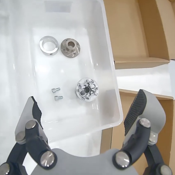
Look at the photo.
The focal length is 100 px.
- How far apart, point to point, are pixel [91, 105] and the slotted hub near [86, 89]? I need it in centimeters.
= 6.7
- Guess how far the flanged hub near [70, 47] is from the lens. I need it in centimeters.
= 27.5
- does the slotted hub near [86, 89] exceed 14 cm in distance from the camera
Yes or no?
= Yes.
